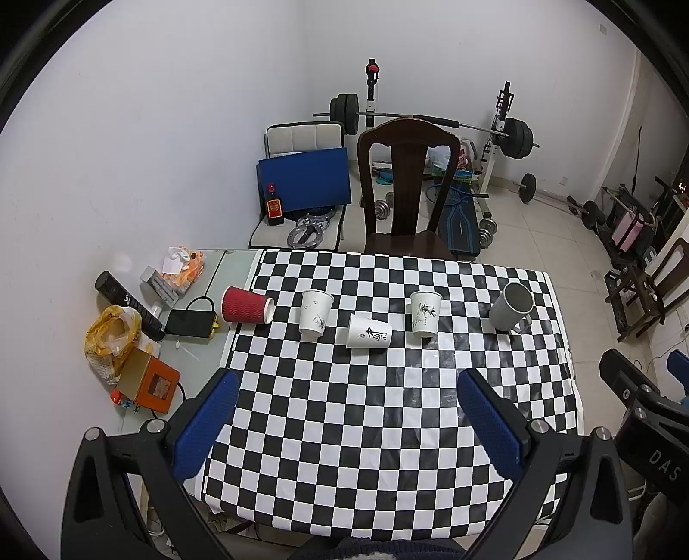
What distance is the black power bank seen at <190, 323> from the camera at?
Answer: About 23.2 inches.
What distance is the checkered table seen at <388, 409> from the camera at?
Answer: About 19.1 inches.
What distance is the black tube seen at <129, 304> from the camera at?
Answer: About 17.9 inches.
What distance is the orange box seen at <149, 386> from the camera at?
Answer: About 16.6 inches.
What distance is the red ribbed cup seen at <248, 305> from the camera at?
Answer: About 22.1 inches.
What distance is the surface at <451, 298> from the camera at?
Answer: About 24.4 inches.
